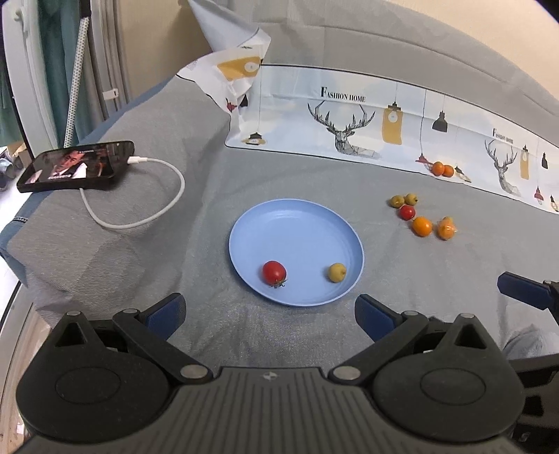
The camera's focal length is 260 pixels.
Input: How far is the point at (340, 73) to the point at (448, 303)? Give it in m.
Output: 0.598 metres.
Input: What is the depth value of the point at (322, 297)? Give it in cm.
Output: 33.2 centimetres.
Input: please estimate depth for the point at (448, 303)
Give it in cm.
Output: 33.6 centimetres.
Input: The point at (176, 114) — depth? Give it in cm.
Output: 37.1 centimetres.
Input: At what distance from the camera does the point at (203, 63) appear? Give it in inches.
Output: 19.1 inches.
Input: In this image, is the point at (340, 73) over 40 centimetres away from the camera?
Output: Yes.
